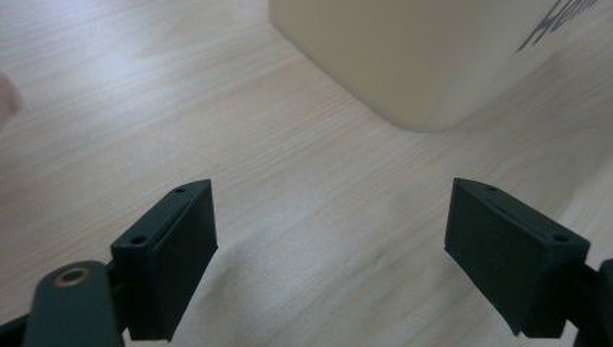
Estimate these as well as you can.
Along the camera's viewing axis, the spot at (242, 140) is 144mm out.
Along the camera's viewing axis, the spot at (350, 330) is 104mm out.
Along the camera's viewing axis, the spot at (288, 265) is 115mm out.
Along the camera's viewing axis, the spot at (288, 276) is 113mm out.
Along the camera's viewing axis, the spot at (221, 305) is 106mm out.
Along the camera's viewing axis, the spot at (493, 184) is 137mm out.
